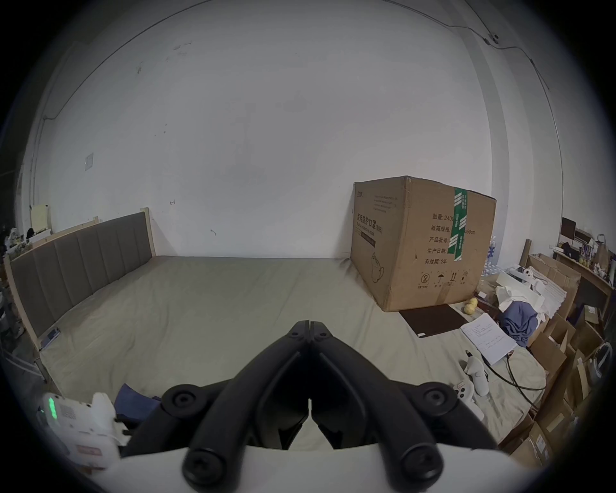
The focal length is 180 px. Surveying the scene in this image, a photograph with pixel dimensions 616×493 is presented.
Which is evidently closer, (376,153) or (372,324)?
(372,324)

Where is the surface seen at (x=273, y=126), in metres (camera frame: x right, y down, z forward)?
(-0.211, -0.743, 0.957)

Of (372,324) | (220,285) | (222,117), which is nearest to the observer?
(372,324)

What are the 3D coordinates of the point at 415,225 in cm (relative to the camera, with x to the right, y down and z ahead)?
(35.6, -7.1, 53.5)

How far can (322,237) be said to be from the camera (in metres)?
1.18

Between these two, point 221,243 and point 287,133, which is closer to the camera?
point 287,133

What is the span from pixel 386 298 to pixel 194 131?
57.96 inches

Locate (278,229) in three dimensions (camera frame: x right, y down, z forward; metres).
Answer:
(-0.190, -0.114, 1.152)

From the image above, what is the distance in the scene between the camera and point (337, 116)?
0.95 meters

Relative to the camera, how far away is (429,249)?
1.832ft

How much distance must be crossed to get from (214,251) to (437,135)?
1.84 meters

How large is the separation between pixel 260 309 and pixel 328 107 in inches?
46.83

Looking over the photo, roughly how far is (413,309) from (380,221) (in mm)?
388

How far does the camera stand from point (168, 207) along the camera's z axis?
105.8cm

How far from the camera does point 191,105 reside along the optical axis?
0.85 metres

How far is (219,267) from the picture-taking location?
976 millimetres

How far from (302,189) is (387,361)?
98.5cm

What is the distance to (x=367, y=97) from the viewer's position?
0.90 metres

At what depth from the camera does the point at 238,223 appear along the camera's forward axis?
3.696ft

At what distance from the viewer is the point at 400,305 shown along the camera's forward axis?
2.058 feet

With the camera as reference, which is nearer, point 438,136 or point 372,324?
point 372,324

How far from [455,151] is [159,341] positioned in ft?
6.66

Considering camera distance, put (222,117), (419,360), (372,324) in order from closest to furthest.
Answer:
(419,360), (372,324), (222,117)
